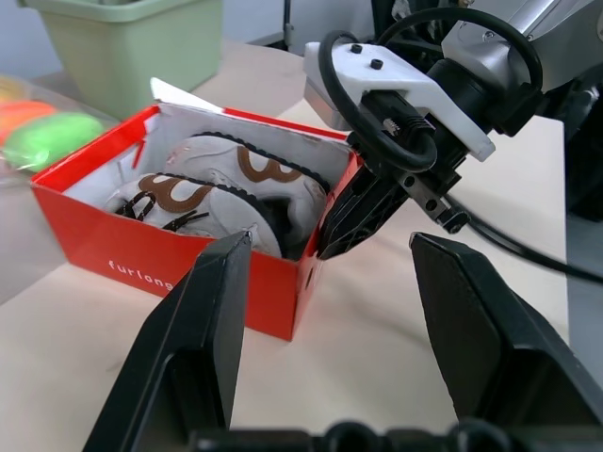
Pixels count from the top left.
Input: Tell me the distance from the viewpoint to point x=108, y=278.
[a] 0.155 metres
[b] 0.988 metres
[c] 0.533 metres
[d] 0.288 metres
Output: d
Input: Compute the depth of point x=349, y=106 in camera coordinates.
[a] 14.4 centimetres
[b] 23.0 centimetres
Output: a
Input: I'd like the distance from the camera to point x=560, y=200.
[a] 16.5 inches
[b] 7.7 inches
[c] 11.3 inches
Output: a
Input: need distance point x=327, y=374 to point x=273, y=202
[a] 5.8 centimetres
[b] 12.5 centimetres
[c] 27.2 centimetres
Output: b
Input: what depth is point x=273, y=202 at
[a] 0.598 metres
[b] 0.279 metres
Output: b
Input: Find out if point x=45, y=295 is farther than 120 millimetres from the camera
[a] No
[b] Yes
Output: b
